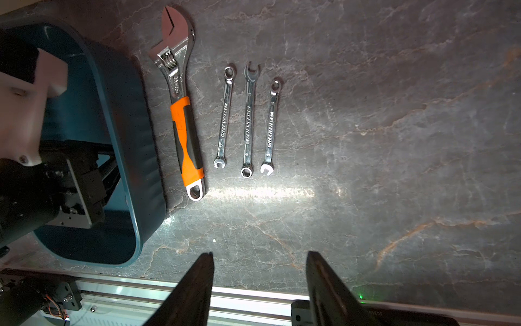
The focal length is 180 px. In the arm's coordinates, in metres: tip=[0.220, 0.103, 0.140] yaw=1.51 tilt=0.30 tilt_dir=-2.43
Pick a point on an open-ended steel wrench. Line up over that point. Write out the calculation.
Open-ended steel wrench: at (266, 166)
Where the gripper would land: (281, 176)
Gap right in the picture: about -0.018 m
Gap up in the picture: about 0.011 m
Picture right, in the arm's axes = (cos(yaw), sin(yaw)) = (cos(1.51), sin(1.51)) = (0.061, 0.998)
Picture up, in the arm's axes = (-sin(yaw), cos(yaw)) = (-0.998, 0.061)
Move = gap right * picture right + gap up * picture up = -0.018 * (0.061, 0.998) + 0.011 * (-0.998, 0.061) = (-0.012, -0.017) m
New position = tip + move = (0.220, 0.103) + (-0.012, -0.017) = (0.208, 0.086) m
Distance to move = sqrt((-0.012)^2 + (-0.017)^2) = 0.021 m
Lined up before the move (within 0.02 m)? 0.021 >= 0.02, so no
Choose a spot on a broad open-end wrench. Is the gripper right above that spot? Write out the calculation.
Broad open-end wrench: at (250, 75)
Where the gripper would land: (281, 176)
Gap right in the picture: about -0.036 m
Gap up in the picture: about 0.106 m
Picture right, in the arm's axes = (cos(yaw), sin(yaw)) = (cos(1.51), sin(1.51)) = (0.061, 0.998)
Picture up, in the arm's axes = (-sin(yaw), cos(yaw)) = (-0.998, 0.061)
Move = gap right * picture right + gap up * picture up = -0.036 * (0.061, 0.998) + 0.106 * (-0.998, 0.061) = (-0.108, -0.029) m
New position = tip + move = (0.220, 0.103) + (-0.108, -0.029) = (0.112, 0.074) m
Distance to move = sqrt((-0.108)^2 + (-0.029)^2) = 0.112 m
Lined up (within 0.02 m)? 0.112 >= 0.02, so no
